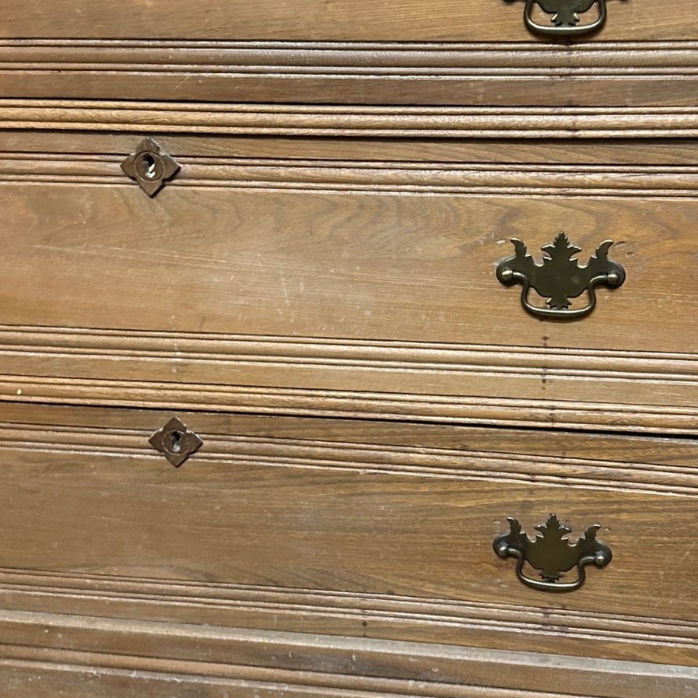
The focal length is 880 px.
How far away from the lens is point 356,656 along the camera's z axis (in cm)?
101

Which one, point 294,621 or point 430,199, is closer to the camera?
point 430,199

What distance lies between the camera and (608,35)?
77cm

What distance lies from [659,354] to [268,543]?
48cm

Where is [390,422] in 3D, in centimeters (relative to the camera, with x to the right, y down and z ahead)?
(4, 8, 93)

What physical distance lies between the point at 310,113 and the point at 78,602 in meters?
0.65

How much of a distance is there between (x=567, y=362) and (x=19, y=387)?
605mm

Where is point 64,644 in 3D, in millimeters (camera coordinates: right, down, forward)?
(-337, 353, 1098)

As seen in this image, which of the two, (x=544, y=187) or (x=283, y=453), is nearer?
(x=544, y=187)

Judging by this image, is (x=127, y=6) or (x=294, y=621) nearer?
(x=127, y=6)

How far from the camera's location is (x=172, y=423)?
3.24 ft

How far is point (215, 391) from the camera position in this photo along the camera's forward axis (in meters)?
0.97

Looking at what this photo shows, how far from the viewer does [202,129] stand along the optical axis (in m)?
0.88

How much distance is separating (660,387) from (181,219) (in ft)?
1.69

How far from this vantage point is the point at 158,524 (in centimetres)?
104

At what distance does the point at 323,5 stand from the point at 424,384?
0.39 metres

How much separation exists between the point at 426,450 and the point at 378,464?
0.18 ft

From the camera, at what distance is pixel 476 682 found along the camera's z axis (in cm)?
99

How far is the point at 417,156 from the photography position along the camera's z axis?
2.77 ft

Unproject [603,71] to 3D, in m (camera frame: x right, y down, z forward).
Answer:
(0.23, -0.25, 0.78)

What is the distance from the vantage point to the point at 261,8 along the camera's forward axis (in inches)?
32.9
